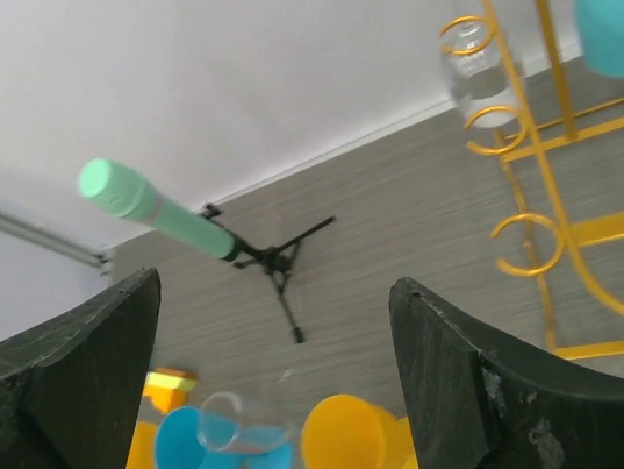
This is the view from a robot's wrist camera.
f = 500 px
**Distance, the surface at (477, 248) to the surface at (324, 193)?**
Roughly 25.7 centimeters in a straight line.

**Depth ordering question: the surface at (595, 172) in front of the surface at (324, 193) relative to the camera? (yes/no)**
yes

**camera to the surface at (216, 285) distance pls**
The depth is 84.1 centimeters.

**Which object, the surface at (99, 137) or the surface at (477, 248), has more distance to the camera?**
I'd go with the surface at (99, 137).

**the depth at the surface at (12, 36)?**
The depth is 59.0 centimeters.

